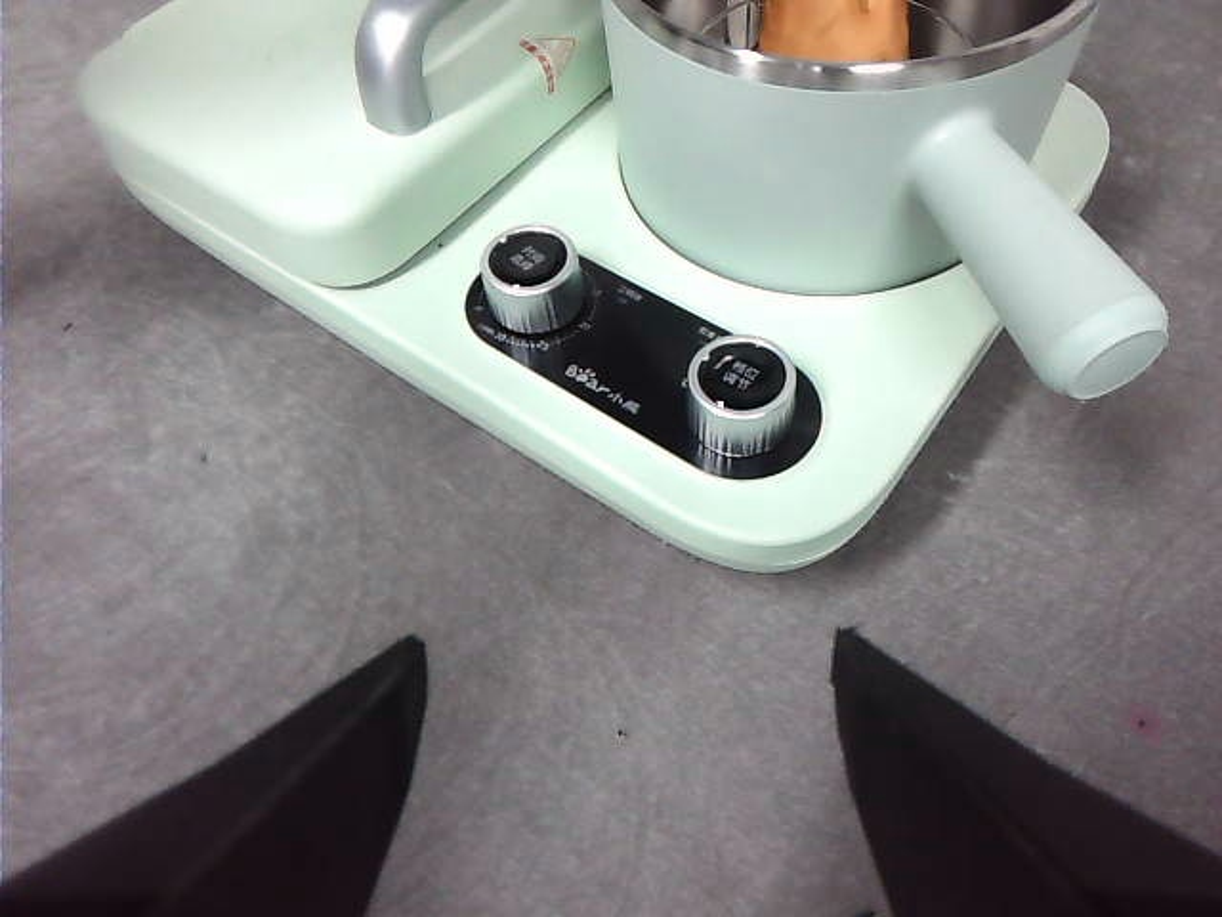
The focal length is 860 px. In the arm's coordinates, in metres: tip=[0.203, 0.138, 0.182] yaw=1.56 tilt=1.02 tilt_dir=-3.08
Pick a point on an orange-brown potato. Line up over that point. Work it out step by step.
Orange-brown potato: at (835, 29)
Where the gripper would land: (688, 890)
Offset right in the picture: about 0.069 m
Offset up in the picture: about 0.267 m
Picture right, in the arm's axes = (cos(yaw), sin(yaw)) = (cos(1.56), sin(1.56)) = (0.011, 1.000)
Picture up, in the arm's axes = (-sin(yaw), cos(yaw)) = (-1.000, 0.011)
Move = offset right * picture right + offset up * picture up = 0.069 * (0.011, 1.000) + 0.267 * (-1.000, 0.011) = (-0.266, 0.072) m
New position = tip + move = (0.203, 0.138) + (-0.266, 0.072) = (-0.063, 0.210) m
Distance to move = sqrt((-0.266)^2 + 0.072^2) = 0.276 m
Lined up to begin with (within 0.02 m)? 0.276 >= 0.02, so no
